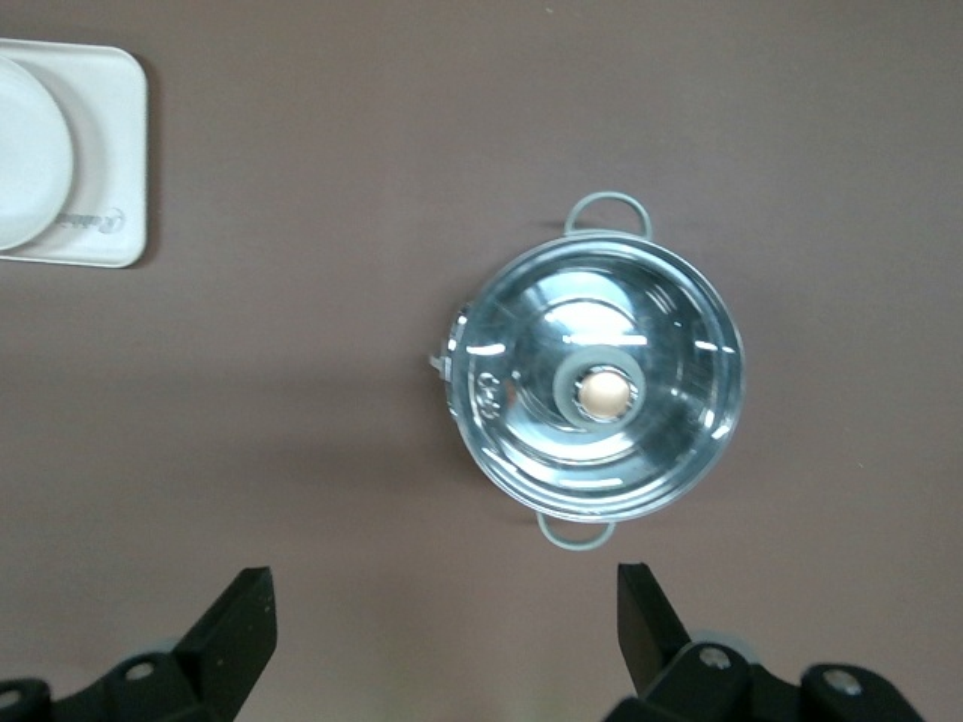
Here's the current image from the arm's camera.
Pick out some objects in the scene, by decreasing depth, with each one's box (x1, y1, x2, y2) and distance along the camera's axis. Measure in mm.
- white round plate: [0, 56, 74, 251]; 608 mm
- white plastic tray: [0, 39, 147, 268]; 596 mm
- glass pot with lid: [432, 193, 745, 551]; 425 mm

